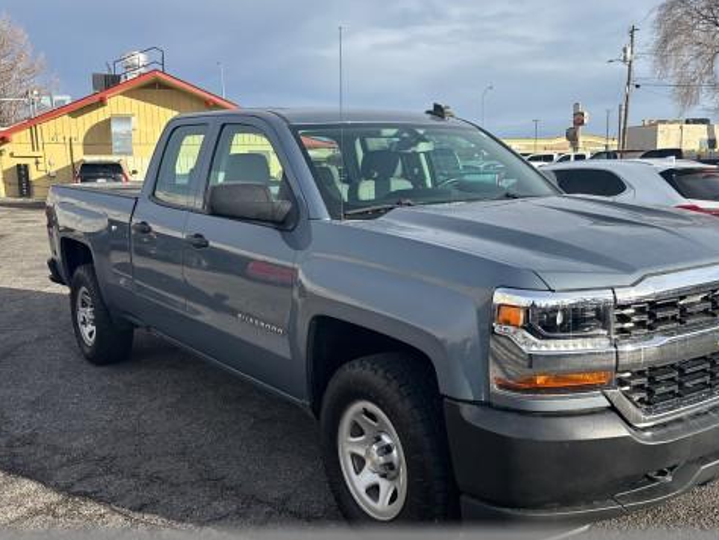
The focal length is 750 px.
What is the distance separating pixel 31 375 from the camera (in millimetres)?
5985

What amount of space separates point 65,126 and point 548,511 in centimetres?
3452

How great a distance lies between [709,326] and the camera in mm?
2719

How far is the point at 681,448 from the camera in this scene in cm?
256

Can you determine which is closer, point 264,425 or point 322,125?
point 322,125

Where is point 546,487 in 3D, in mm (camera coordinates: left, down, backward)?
(-620, 720, -2448)

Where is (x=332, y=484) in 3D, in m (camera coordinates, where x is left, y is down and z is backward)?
(0.12, 0.94, -3.30)

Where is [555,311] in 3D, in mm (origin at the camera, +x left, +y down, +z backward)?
(-649, 138, -2453)

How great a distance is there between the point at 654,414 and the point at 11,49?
250 feet

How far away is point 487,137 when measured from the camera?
4.64 metres

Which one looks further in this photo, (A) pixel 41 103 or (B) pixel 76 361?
(A) pixel 41 103

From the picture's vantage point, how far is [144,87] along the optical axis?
32.7 m

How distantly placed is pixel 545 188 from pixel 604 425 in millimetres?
1998

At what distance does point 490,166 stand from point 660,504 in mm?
2163

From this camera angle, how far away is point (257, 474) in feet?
13.1

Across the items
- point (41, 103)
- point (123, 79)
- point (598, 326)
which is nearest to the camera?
point (598, 326)

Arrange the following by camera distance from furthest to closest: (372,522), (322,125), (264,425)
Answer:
1. (264,425)
2. (322,125)
3. (372,522)

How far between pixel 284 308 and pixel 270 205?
48cm

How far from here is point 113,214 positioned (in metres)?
5.40

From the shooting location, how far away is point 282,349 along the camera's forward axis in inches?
141

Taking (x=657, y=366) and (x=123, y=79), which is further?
(x=123, y=79)

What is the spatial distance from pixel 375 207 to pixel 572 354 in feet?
4.47

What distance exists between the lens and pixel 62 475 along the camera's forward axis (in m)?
4.08
